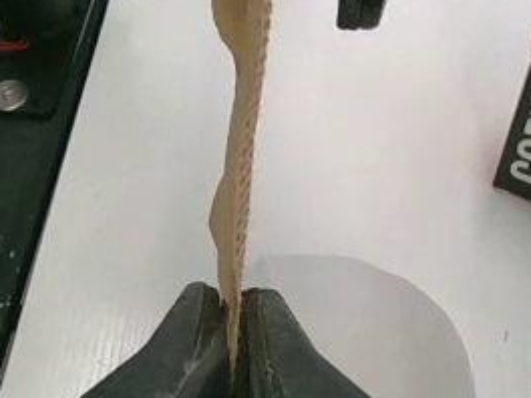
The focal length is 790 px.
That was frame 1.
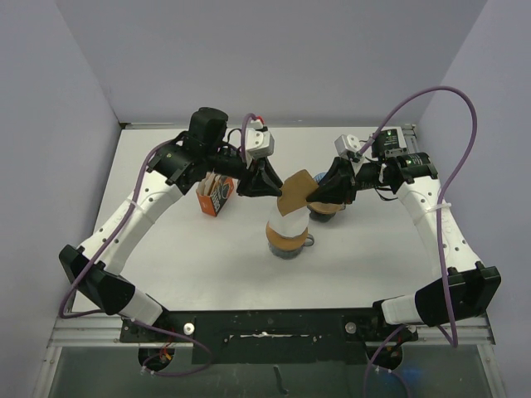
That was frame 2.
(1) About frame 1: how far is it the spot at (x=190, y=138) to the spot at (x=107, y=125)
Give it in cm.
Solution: 6.3 centimetres or so.
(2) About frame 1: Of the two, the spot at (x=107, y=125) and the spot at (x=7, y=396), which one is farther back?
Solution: The spot at (x=107, y=125) is deeper.
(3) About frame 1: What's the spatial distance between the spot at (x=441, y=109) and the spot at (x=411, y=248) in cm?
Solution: It's about 12.0 centimetres.
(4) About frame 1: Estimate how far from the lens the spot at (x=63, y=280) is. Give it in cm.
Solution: That's 50.9 centimetres.
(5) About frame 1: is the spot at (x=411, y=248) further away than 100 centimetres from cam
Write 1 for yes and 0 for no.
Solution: 0
